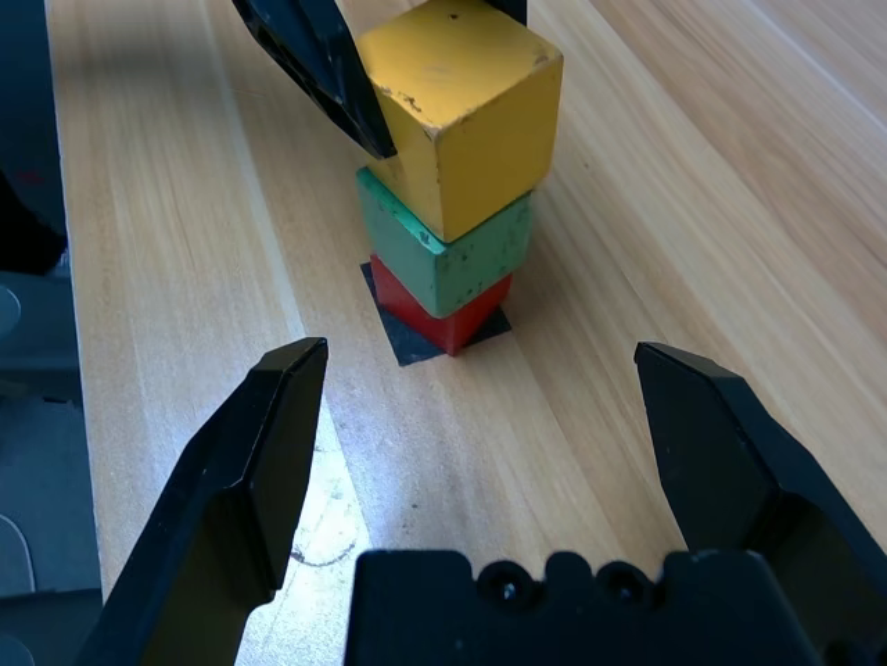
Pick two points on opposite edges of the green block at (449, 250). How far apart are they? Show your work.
Physical span: about 5.3 cm
Edges: (369, 237), (521, 262)
Span in the image = sqrt((521 - 369)^2 + (262 - 237)^2) = 154 px
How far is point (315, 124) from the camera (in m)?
0.285
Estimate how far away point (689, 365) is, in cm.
10.8
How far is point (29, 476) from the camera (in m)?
0.967
